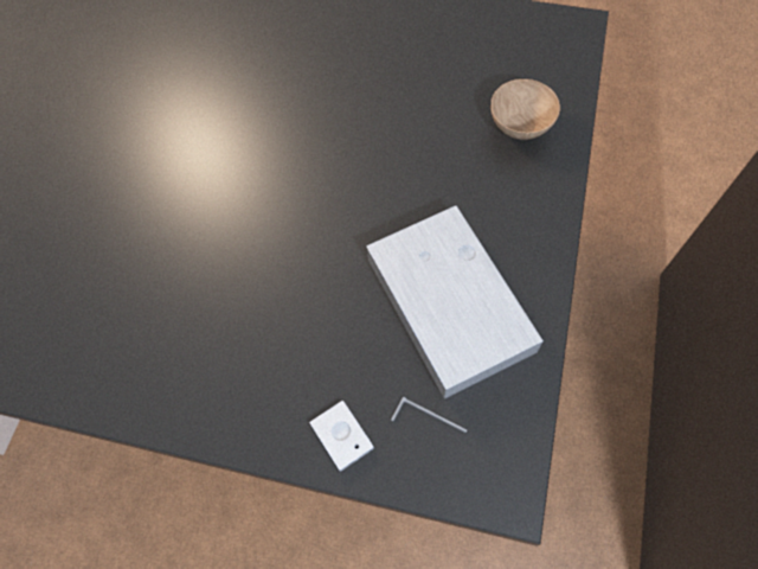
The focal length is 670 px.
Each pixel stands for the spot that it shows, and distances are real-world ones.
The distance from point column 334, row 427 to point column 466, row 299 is 22.3 cm.
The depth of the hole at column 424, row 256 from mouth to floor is 0.3 cm.
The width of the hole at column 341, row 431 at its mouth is 2.4 cm.
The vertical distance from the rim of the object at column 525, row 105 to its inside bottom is 4.3 cm.
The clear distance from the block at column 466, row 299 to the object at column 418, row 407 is 2.2 cm.
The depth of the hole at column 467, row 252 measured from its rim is 0.5 cm.
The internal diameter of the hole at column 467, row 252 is 2.3 cm.
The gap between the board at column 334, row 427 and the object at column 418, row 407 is 3.5 cm.
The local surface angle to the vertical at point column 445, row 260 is 90°.
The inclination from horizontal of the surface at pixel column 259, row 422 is 0°.
